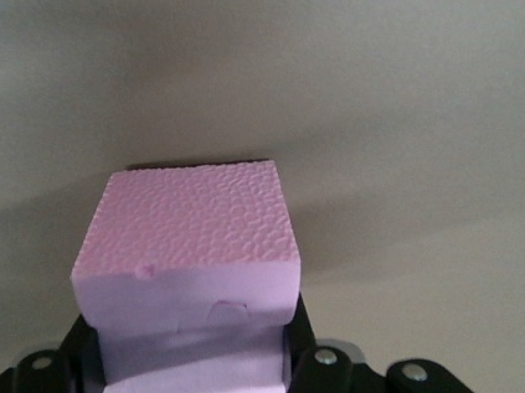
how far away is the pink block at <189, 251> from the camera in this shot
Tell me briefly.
Looks like 0.125 meters.
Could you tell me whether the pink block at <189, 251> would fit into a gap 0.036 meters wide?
Nope.
